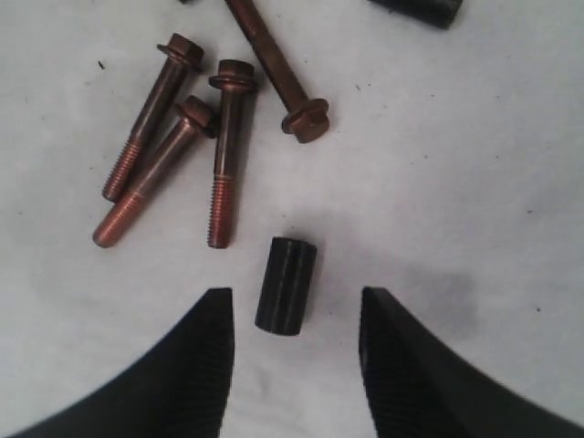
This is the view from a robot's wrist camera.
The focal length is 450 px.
Q1. Tell me whether the spot at pixel (536, 318) is closer to the camera than the spot at pixel (498, 400). Return a boolean.
A1. false

Q2. what depth is the spot at pixel (259, 39) at
A2. 0.168 metres

Q3. Let me know the depth of the spot at pixel (51, 308).
A3. 0.185 metres

